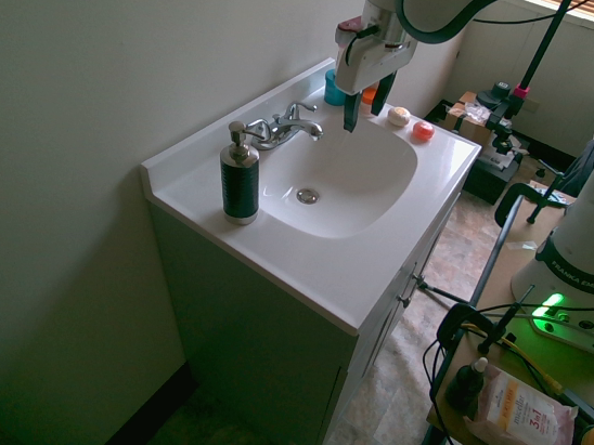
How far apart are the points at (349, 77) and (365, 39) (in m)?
0.062
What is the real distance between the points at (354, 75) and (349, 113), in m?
0.104
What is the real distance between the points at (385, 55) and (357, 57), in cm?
8.7
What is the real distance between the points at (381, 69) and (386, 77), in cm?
6.8
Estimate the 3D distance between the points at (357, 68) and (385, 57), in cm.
8.2
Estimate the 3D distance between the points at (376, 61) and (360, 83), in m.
0.048
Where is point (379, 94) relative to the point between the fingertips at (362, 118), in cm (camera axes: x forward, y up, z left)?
0.0, 4.5, -3.3
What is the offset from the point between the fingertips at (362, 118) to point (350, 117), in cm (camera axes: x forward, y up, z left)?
-5.2, -0.6, 2.5
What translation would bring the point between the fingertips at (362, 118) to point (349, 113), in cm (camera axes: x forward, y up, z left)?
-5.7, 0.1, 2.7
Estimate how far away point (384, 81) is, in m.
0.794
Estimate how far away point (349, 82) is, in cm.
66.6
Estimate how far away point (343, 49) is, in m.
0.654
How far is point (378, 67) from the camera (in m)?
0.710
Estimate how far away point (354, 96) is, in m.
0.723
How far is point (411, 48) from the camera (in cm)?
76.7
